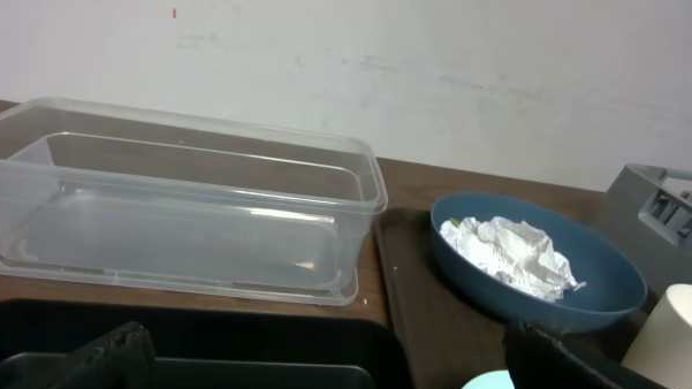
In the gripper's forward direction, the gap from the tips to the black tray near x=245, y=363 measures 117 millimetres.
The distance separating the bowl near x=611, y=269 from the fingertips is 401 millimetres.
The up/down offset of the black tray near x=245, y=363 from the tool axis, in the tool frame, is 142 millimetres down.
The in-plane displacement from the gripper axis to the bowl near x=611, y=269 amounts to 287 millimetres right and 148 millimetres down.
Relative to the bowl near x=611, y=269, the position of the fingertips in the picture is lower.
